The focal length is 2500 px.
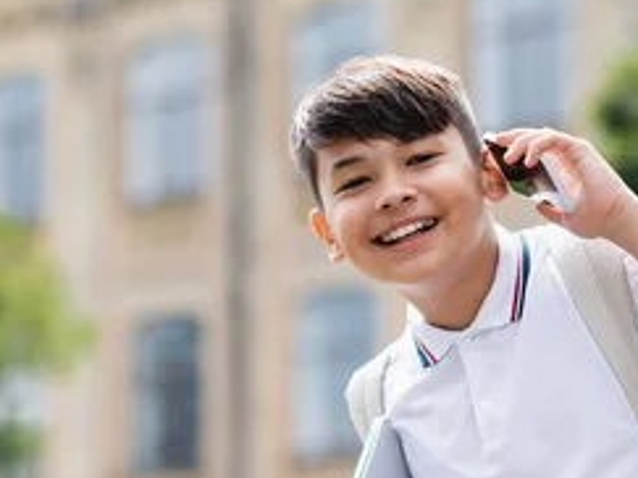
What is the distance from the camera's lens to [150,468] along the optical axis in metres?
27.7

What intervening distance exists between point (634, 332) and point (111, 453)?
25156 millimetres

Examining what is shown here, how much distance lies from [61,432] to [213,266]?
9.27 ft

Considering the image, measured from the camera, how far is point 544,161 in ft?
10.0

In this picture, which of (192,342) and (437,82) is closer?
(437,82)

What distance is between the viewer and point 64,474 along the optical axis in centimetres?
2843

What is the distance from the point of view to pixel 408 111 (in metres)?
3.17

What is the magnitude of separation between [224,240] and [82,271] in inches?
80.2

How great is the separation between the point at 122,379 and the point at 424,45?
210 inches

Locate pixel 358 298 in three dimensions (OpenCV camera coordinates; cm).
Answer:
(41, 62, 2619)

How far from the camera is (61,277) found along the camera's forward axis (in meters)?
27.4

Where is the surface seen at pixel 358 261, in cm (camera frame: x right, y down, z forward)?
(5, 3, 323)

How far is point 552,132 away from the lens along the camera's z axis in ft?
10.0

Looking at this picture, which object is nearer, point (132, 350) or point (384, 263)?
point (384, 263)

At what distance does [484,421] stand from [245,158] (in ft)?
79.1

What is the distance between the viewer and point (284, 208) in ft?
88.0

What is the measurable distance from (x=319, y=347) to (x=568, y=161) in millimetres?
23460

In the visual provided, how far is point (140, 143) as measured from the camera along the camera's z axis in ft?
92.5

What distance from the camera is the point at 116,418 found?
28.0 metres

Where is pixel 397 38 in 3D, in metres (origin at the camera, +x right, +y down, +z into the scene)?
(0.82, -2.10, 26.26)

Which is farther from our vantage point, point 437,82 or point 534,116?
point 534,116
